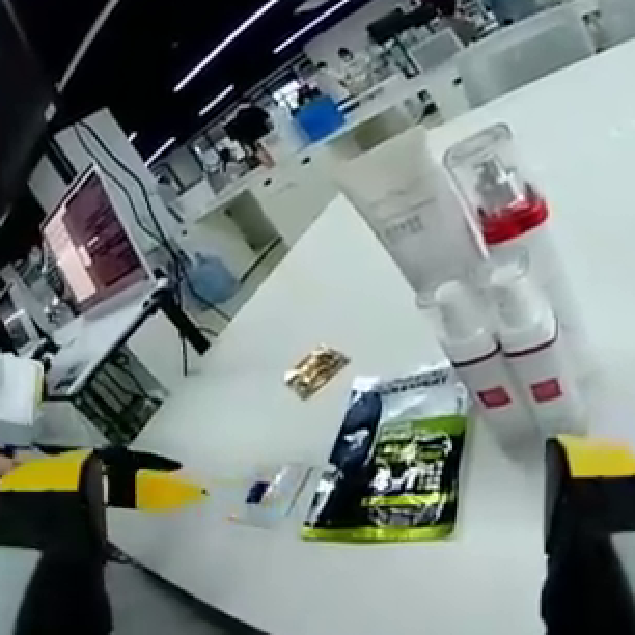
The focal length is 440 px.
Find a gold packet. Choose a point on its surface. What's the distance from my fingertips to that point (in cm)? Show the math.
Where the fingertips would meet: at (357, 437), depth ≈ 12.8 cm
Gold packet: at (310, 374), depth ≈ 45.4 cm
Forward = object depth - fingertip depth = 45.4 - 12.8 = 32.6 cm
Right of the fingertips ≈ -2.3 cm
Down from the fingertips ≈ 6.8 cm
Straight-line distance = sqrt(forward^2 + right^2 + down^2) = sqrt(32.6^2 + (-2.3)^2 + 6.8^2) = 33.4 cm
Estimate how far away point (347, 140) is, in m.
2.859
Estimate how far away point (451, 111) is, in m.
2.231
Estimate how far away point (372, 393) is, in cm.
35.9
